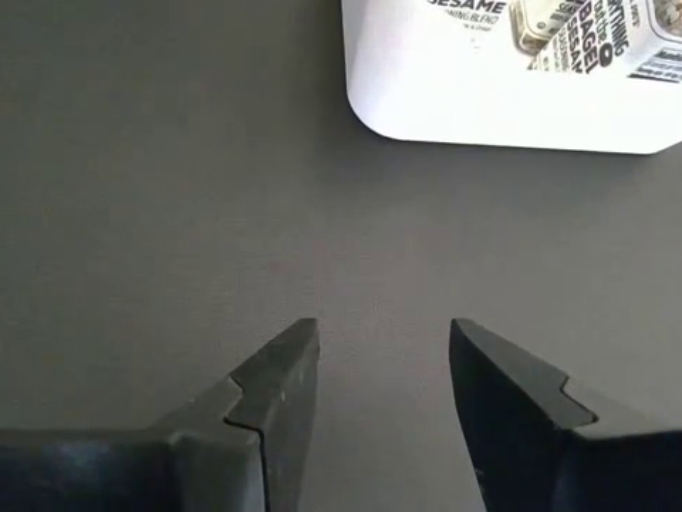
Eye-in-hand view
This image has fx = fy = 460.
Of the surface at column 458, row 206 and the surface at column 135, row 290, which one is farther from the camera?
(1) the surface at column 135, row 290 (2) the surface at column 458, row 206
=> 2
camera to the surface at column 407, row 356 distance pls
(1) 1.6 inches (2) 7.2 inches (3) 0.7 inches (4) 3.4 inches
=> 2
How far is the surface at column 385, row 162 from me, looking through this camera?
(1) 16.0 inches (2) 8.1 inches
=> 2
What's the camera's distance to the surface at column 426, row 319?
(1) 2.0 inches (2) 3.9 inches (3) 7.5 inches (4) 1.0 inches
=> 3
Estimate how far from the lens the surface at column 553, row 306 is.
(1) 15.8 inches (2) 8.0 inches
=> 2
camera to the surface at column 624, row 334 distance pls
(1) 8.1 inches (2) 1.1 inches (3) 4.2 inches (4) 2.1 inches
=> 1
